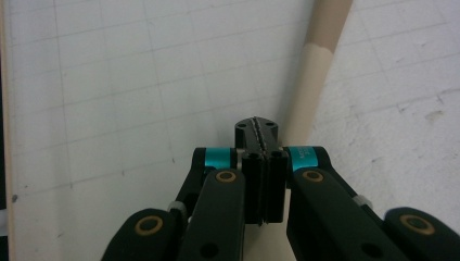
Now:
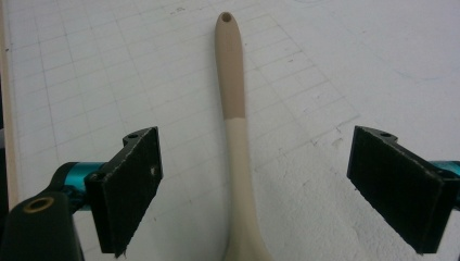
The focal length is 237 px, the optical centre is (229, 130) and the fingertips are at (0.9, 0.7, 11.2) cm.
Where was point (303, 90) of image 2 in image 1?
[404, 31]
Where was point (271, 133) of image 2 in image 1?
[346, 82]
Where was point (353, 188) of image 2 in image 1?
[437, 181]
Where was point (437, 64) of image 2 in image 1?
out of view
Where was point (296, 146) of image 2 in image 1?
[376, 108]
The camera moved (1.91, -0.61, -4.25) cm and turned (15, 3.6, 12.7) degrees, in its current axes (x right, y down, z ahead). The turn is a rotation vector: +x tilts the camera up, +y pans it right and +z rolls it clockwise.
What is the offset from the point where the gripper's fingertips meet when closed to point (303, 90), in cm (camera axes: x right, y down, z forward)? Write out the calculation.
Match in image 1: (404, 31)
Lens distortion: small
With the camera's turn undone = (404, 31) rotated by (-15, -3.6, -12.7) degrees = (353, 71)
Disparity in x = 353 - 303 = 50 px
Pixels from centre = 353 - 229 = 124 px
Depth = (focal length × move right - pixels from centre × move ahead) / disparity = (237 × 1.91 - 124 × (-4.25)) / 50 = (452.67 - (-527)) / 50 = 979.67 / 50 = 19.6 cm
Right of the camera = (x - centre x) × depth / focal length = (303 - 229) × 19.6 / 237 = 6.1 cm
Down from the camera = (y - centre y) × depth / focal length = (90 - 130) × 19.6 / 237 = -3.3 cm
From the fingertips = (right, down, depth) - fingertips = (6.1, -3.3, 19.6) - (0.9, 0.7, 11.2) = (5.2, -4.0, 8.4) cm
If I closed now, would that point be between the fingertips? no
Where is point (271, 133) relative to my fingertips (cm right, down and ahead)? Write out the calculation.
Match in image 1: (346, 82)
Lens distortion: small
With the camera's turn undone = (346, 82) rotated by (-15, -3.6, -12.7) degrees = (319, 123)
Disparity in x = 319 - 271 = 48 px
Pixels from centre = 319 - 229 = 90 px
Depth = (focal length × move right - pixels from centre × move ahead) / disparity = (237 × 1.91 - 90 × (-4.25)) / 48 = (452.67 - (-382.5)) / 48 = 835.17 / 48 = 17.4 cm
Right of the camera = (x - centre x) × depth / focal length = (271 - 229) × 17.4 / 237 = 3.1 cm
Down from the camera = (y - centre y) × depth / focal length = (133 - 130) × 17.4 / 237 = 0.2 cm
From the fingertips = (right, down, depth) - fingertips = (3.1, 0.2, 17.4) - (0.9, 0.7, 11.2) = (2.2, -0.5, 6.2) cm
If I closed now, would that point be between the fingertips? no
